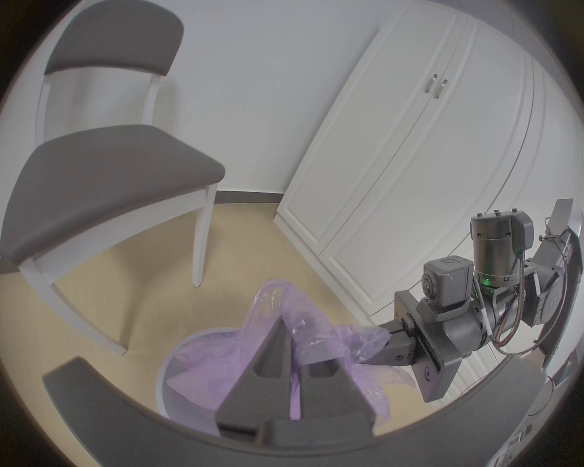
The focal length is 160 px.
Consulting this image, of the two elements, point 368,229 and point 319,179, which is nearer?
point 368,229

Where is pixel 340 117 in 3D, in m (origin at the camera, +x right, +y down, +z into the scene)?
(0.232, -0.549, 0.622)

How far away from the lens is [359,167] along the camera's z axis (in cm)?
61.3

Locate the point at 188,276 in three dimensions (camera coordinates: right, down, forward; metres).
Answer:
(-0.379, 0.156, 0.512)

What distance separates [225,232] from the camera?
30.28 inches

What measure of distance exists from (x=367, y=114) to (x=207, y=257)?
0.919 metres

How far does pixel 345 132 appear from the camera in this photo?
0.622m

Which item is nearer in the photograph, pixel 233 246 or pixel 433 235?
pixel 433 235

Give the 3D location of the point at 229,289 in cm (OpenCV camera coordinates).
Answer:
(-23.3, 21.2, 56.1)

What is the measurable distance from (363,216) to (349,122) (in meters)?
0.435

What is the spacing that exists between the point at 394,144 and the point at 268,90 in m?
0.627

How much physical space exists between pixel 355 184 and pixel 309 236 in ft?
1.180

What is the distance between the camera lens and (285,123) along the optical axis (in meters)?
0.796

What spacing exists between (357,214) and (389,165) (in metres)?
0.245

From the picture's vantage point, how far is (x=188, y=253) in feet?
1.909

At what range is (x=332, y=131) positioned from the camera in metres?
0.662

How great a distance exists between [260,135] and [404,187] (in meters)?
0.745

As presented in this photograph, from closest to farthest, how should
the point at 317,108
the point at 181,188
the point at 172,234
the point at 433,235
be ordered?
the point at 181,188, the point at 433,235, the point at 172,234, the point at 317,108

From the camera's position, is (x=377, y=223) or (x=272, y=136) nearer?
(x=377, y=223)

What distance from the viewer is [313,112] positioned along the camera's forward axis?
2.750 feet

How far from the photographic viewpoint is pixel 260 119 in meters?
0.700

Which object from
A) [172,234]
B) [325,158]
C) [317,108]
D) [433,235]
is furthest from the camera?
[317,108]

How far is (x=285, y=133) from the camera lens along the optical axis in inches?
33.46
